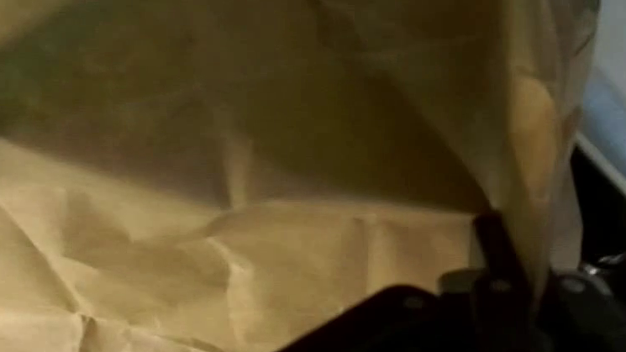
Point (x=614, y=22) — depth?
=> Approximately 166 millimeters.
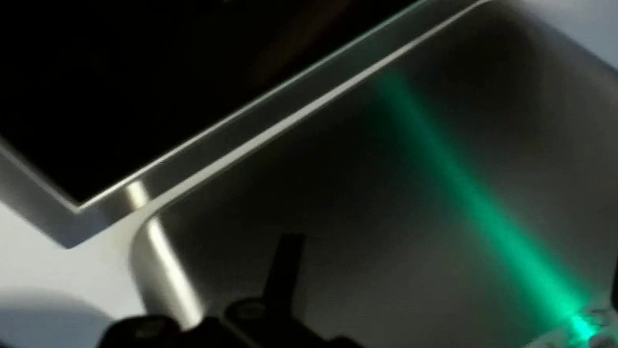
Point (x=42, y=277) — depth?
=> Approximately 273 millimeters.
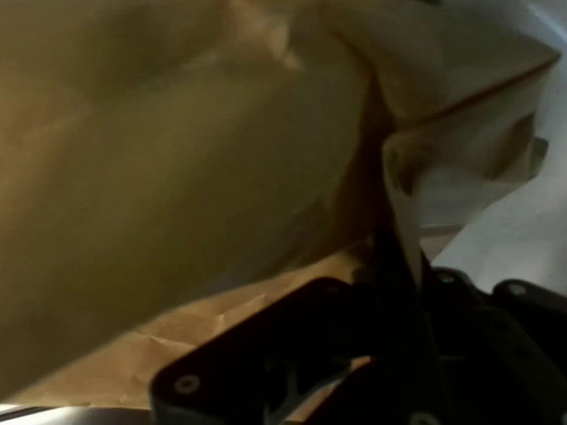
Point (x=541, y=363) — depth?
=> Approximately 82 millimeters.
